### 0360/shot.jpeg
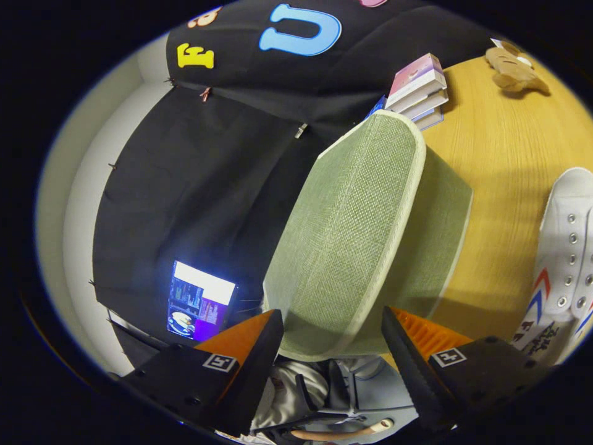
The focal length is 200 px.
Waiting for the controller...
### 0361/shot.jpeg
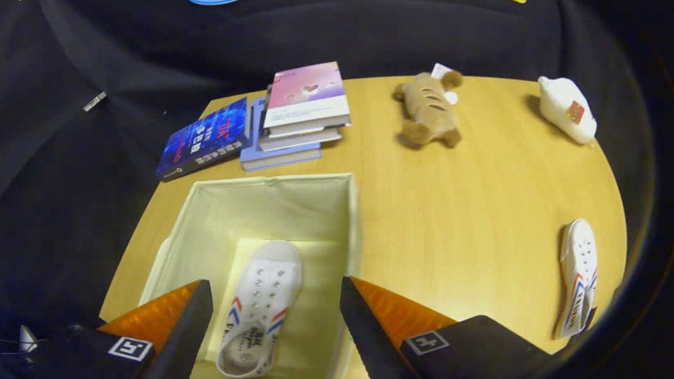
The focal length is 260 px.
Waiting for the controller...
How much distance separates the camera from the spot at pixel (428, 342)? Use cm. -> 7
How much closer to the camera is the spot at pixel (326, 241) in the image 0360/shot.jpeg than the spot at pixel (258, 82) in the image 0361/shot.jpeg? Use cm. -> 58
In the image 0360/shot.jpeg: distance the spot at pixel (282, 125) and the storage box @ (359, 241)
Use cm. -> 110
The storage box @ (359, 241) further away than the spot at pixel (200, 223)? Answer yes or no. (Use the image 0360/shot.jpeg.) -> No
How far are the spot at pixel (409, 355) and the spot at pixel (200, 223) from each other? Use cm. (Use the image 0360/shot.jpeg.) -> 108
